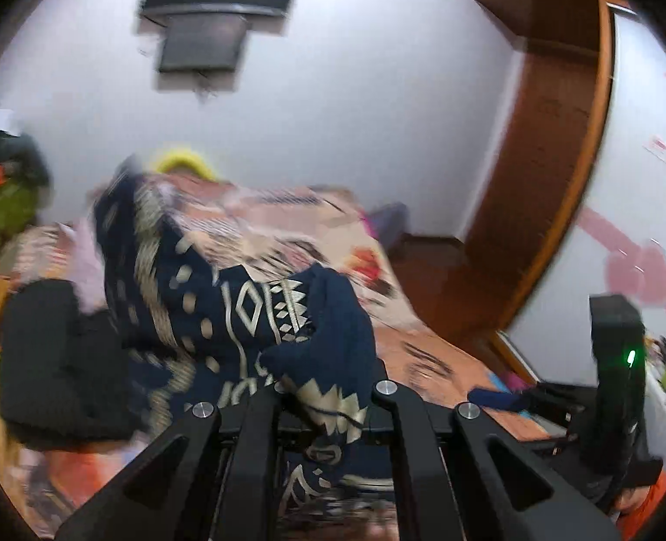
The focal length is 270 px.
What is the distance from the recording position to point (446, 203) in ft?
6.206

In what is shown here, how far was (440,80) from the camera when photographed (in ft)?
4.093

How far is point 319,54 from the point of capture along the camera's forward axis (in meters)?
0.997

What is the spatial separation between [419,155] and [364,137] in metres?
0.427

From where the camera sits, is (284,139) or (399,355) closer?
(399,355)

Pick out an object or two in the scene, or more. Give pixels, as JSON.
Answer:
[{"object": "black cushion", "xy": [54, 362]}]

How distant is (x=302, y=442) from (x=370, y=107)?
60.57 inches

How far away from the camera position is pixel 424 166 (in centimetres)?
161.8

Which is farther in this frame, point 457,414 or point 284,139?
point 284,139

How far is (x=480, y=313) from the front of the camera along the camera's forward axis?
143.3 centimetres

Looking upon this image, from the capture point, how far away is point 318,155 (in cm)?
134.9

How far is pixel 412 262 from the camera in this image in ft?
5.734

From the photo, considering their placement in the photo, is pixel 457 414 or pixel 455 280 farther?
pixel 455 280

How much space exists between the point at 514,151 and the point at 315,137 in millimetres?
1456

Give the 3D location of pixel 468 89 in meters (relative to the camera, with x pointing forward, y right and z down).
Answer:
(1.331, 0.916, -1.232)

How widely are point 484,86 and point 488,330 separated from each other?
1677 millimetres

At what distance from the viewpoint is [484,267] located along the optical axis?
6.071 feet

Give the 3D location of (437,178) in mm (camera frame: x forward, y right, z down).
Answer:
(1716, 746, -655)
